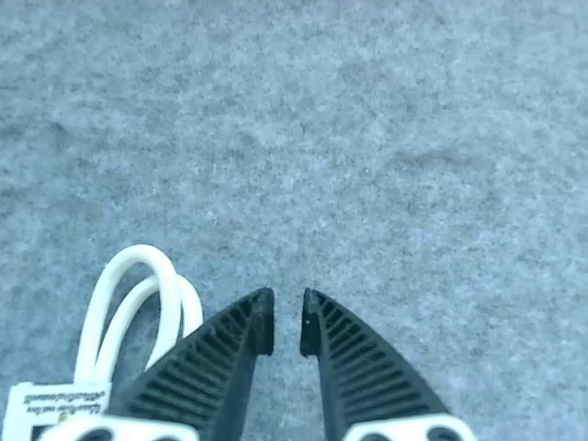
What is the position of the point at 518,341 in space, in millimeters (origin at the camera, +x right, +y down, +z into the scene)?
(72, 40, 140)

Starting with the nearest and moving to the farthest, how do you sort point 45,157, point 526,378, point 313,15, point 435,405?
1. point 435,405
2. point 526,378
3. point 45,157
4. point 313,15

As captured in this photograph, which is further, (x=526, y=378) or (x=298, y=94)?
(x=298, y=94)

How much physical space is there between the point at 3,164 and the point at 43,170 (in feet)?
0.05

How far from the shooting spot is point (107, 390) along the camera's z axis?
0.13 metres

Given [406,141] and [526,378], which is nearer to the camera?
[526,378]

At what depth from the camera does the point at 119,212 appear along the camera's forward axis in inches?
5.97

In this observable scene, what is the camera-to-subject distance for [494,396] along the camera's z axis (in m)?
0.14

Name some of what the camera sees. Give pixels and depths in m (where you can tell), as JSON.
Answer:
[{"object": "white looped cord", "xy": [139, 298]}, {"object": "printed label", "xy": [55, 403], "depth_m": 0.128}]

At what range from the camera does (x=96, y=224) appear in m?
0.15

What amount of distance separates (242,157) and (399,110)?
6.5cm

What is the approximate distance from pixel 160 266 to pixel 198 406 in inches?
2.30

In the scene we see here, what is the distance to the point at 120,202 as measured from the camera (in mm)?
153

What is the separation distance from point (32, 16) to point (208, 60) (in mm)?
80

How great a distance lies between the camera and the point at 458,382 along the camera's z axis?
136 millimetres

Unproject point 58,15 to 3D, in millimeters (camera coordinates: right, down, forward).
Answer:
(-106, -88, 177)

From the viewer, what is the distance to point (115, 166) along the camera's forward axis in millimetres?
157

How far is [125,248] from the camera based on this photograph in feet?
0.48
